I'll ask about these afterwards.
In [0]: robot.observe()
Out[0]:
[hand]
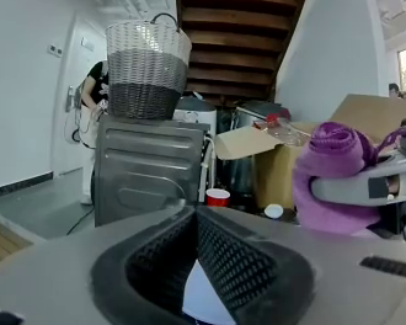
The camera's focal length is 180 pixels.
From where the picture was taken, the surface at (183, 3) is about 1.42m away.
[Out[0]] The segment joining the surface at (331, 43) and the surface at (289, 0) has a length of 0.64m.
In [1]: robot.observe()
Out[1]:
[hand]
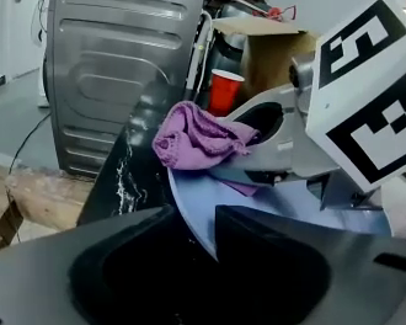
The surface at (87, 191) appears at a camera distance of 0.74m.
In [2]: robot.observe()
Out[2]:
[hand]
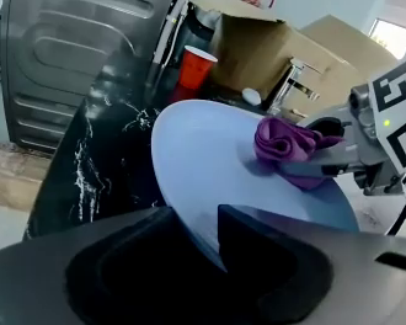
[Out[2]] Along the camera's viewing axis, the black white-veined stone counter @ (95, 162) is 0.14m out.
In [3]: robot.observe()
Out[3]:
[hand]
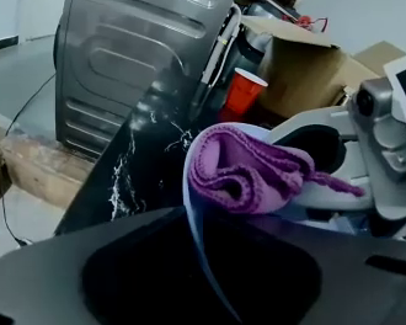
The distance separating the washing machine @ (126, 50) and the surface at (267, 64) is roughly 0.63m.
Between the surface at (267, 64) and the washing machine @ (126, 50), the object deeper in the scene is the surface at (267, 64).
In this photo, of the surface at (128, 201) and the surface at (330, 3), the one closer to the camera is the surface at (128, 201).
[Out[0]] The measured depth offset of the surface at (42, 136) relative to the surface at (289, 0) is 0.31m.
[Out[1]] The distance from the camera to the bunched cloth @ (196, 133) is 0.13m.
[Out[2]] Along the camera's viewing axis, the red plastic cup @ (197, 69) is 0.34m out.
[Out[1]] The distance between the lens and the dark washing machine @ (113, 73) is 0.52m.
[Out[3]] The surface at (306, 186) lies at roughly 0.12m from the camera.
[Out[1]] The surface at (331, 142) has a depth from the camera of 0.08m.
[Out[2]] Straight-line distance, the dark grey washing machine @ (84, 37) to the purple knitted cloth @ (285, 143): 0.59m.
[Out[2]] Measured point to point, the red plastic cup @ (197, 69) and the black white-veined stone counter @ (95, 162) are 0.29m apart.
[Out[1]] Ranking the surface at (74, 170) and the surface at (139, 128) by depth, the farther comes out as the surface at (74, 170).
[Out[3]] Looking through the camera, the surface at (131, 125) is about 0.20m away.
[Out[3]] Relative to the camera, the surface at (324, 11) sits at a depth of 1.22m.
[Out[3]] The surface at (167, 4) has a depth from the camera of 0.39m.
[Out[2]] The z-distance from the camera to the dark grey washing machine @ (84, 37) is 0.40m.
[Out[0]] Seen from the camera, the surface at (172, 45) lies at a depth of 0.67m.
